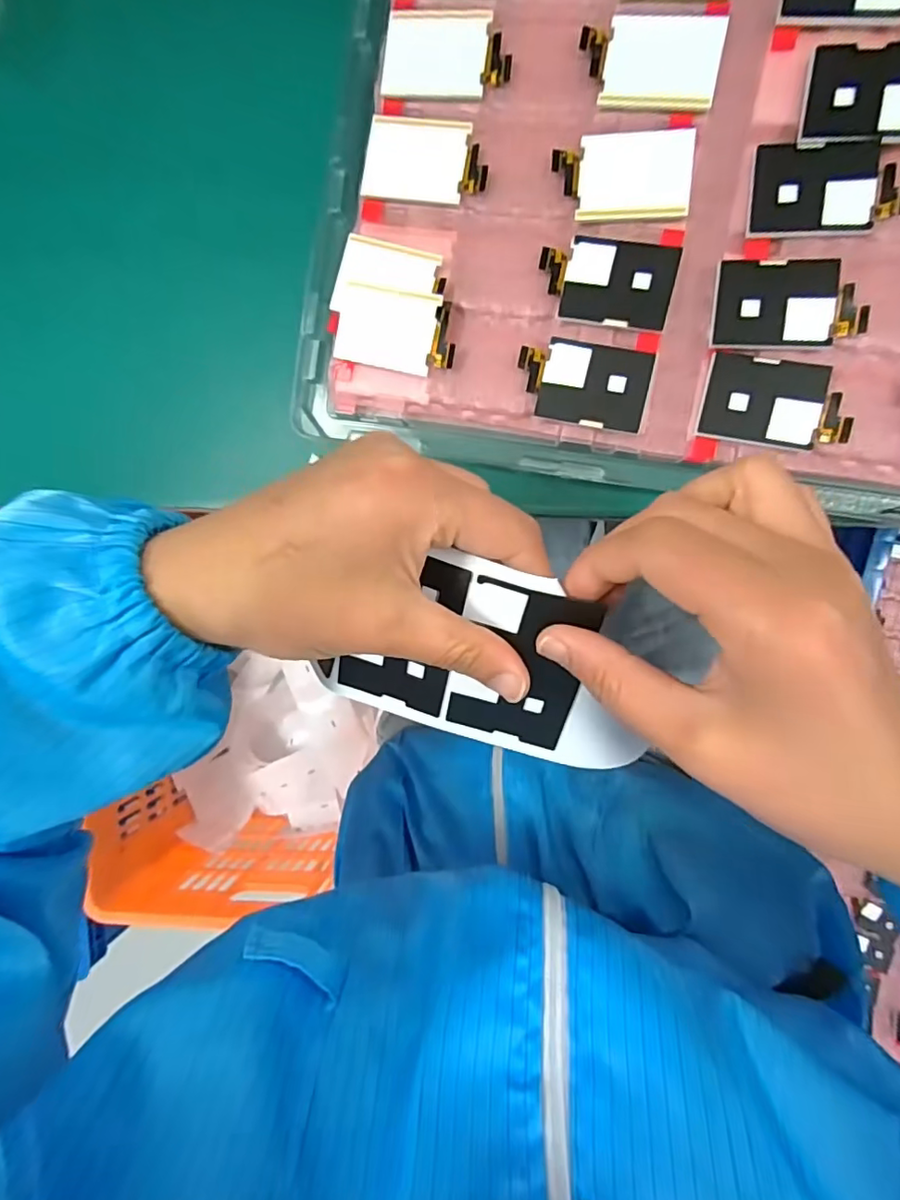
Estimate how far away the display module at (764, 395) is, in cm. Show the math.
Edge pixels: (704, 392), (825, 410)
Actual size ≈ 5.1 cm
Size in the image = √((825 − 704)² + (410 − 392)²) = 122 px
Focal length ≈ 570 px
Depth = focal length × actual size / size in the image = 570 × 5.1 / 122 = 23.8 cm
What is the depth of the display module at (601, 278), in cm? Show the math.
Edge pixels: (538, 267), (674, 286)
Actual size ≈ 6.0 cm
Size in the image = √((674 − 538)² + (286 − 267)²) = 137 px
Depth = focal length × actual size / size in the image = 570 × 6.0 / 137 = 25.0 cm
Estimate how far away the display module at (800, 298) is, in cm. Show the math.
Edge pixels: (713, 312), (869, 311)
Actual size ≈ 6.5 cm
Size in the image = √((869 − 713)² + (312 − 311)²) = 156 px
Depth = focal length × actual size / size in the image = 570 × 6.5 / 156 = 23.8 cm
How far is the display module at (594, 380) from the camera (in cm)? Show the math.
Edge pixels: (541, 377), (647, 396)
Actual size ≈ 4.8 cm
Size in the image = √((647 − 541)² + (396 − 377)²) = 108 px
Depth = focal length × actual size / size in the image = 570 × 4.8 / 108 = 25.3 cm
